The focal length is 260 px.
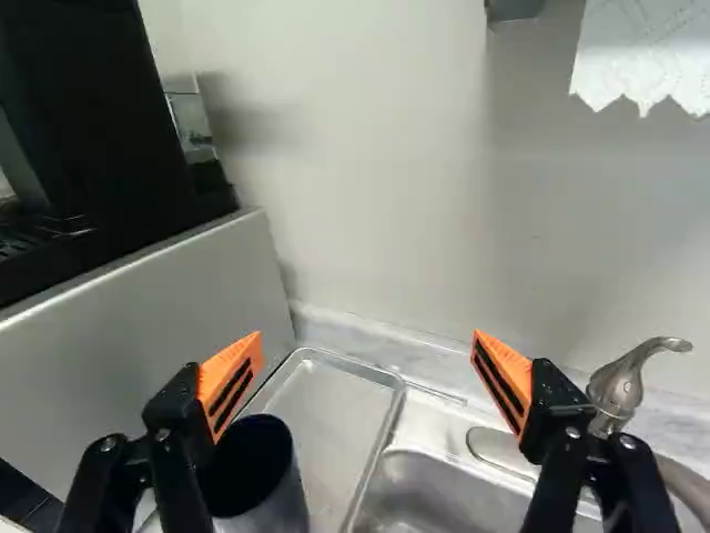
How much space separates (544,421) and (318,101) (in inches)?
16.55

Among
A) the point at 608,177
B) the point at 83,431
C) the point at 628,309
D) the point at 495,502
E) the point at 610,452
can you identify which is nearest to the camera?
the point at 610,452

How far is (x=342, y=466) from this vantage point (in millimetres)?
385

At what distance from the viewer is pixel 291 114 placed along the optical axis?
0.390 m

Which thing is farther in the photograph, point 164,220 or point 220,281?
point 220,281

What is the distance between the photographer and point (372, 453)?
0.395m

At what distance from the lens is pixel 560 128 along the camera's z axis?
0.919ft

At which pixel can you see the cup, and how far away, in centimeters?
[250, 468], 28.9 centimeters

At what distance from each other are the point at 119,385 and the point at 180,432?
23.9 cm

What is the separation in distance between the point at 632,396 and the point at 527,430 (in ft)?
0.863

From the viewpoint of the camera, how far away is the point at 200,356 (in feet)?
1.128

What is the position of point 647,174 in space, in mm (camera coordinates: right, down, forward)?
(296, -108, 270)

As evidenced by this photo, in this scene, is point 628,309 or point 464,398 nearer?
point 628,309

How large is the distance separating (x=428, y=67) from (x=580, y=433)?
0.360 metres

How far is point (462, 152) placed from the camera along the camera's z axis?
328mm

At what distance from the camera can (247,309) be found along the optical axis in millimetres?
407

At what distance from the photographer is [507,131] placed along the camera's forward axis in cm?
30.0

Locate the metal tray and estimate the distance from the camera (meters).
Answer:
(334, 405), 0.473 meters

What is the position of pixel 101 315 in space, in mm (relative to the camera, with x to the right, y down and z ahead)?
(-243, 35, 240)
